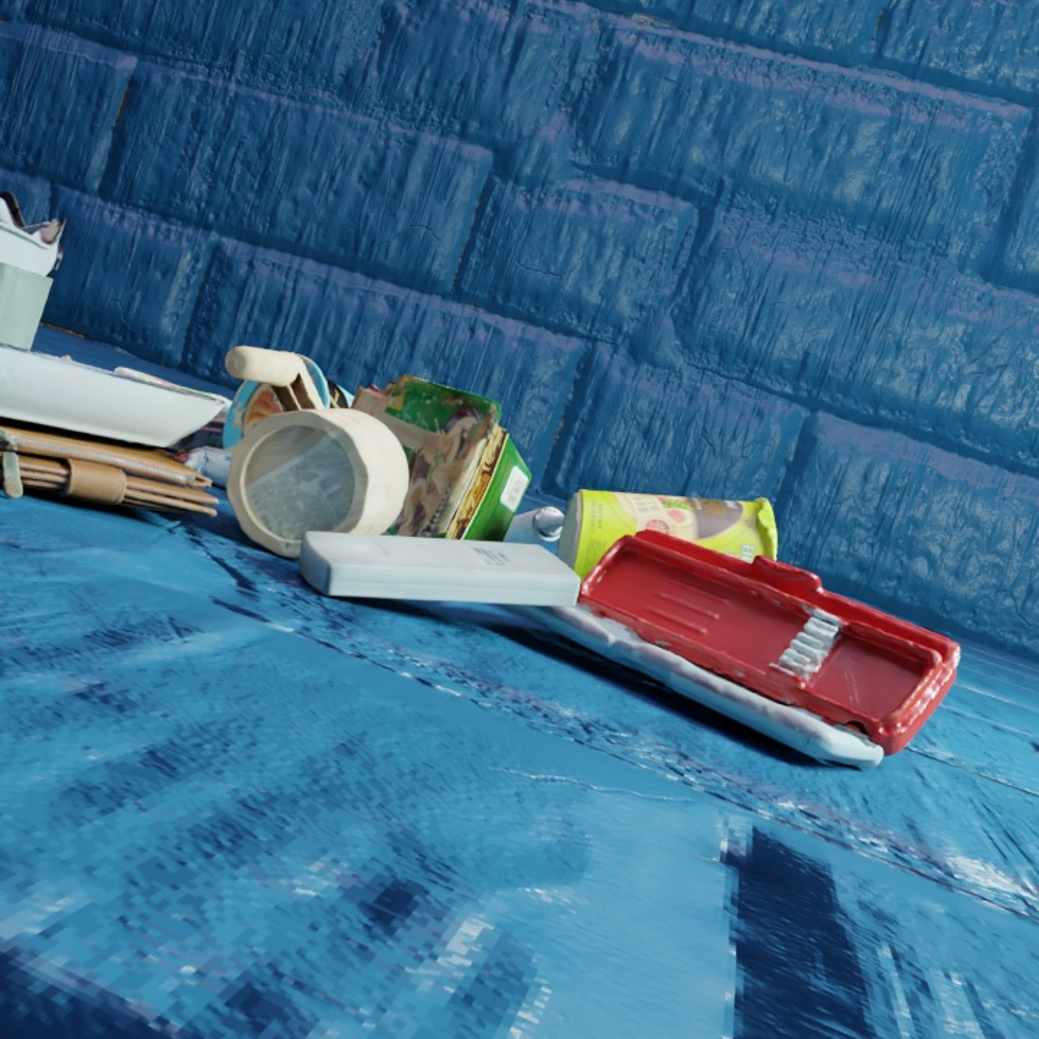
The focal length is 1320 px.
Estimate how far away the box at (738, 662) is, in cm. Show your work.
Endpoints: (600, 559), (930, 717)
Actual size ~ 19.1 cm
Apparent size = sqrt((930 - 600)**2 + (717 - 559)**2) = 366 px
Depth = focal length * actual size / apparent size = 1320 * 19.1 / 366 = 68.9 cm
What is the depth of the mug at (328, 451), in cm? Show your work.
Endpoints: (291, 352), (291, 558)
Actual size ~ 11.5 cm
Apparent size = 558 - 352 = 206 px
Depth = focal length * actual size / apparent size = 1320 * 11.5 / 206 = 73.7 cm
